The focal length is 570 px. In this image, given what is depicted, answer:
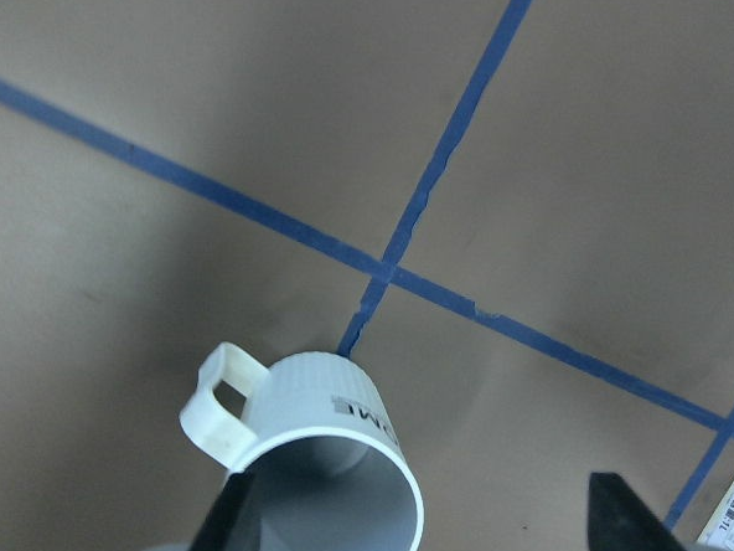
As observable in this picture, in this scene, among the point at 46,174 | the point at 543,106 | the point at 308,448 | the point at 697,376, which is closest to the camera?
the point at 46,174

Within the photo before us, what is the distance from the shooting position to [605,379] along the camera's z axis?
0.336m

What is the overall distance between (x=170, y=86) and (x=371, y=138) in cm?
9.8

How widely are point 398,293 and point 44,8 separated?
21.2cm

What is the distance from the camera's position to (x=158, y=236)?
0.287 meters

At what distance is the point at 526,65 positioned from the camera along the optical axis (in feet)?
0.954

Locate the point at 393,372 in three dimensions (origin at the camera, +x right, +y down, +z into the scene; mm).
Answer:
(15, 54, 319)

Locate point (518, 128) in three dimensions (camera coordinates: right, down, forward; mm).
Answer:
(79, -76, 298)

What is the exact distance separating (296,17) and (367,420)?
18.7 cm

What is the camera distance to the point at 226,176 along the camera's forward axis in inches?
11.22

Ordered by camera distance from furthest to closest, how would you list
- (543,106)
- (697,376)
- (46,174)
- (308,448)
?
(697,376)
(308,448)
(543,106)
(46,174)

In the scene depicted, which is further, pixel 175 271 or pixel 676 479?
pixel 676 479

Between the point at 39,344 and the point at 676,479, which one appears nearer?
the point at 39,344

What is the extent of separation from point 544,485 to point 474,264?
148 millimetres

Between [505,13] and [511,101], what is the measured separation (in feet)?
0.137

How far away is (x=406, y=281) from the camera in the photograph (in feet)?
1.011

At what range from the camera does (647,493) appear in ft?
1.175

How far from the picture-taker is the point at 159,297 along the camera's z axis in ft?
0.965

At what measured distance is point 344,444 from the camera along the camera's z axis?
0.317 meters

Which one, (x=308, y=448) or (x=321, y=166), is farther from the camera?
(x=308, y=448)

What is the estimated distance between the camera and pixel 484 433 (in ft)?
1.098

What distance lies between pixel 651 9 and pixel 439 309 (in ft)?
0.617

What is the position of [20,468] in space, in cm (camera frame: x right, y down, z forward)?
(-18.3, 10.2, 30.5)
